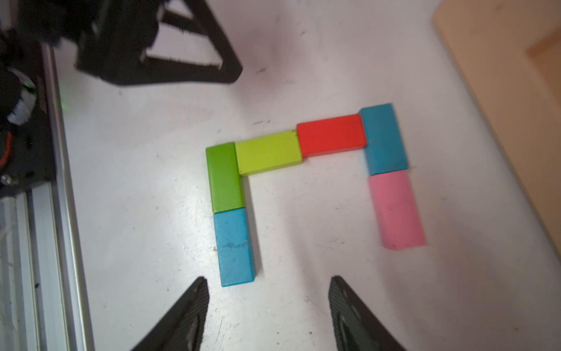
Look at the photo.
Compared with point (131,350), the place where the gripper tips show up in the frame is higher.
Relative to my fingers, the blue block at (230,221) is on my left.
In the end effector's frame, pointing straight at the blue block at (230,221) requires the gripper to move down.
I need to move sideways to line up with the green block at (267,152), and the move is 0.6 centimeters left.
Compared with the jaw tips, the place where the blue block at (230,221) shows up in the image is higher.
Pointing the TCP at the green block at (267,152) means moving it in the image up.
